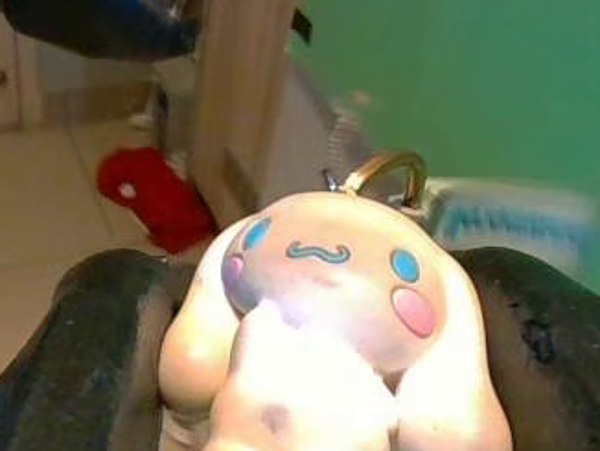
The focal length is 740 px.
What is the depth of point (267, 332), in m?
0.078
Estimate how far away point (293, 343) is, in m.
0.076
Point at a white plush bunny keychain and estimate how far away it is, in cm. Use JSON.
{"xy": [324, 335], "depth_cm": 7.6}
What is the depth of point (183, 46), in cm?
15.1
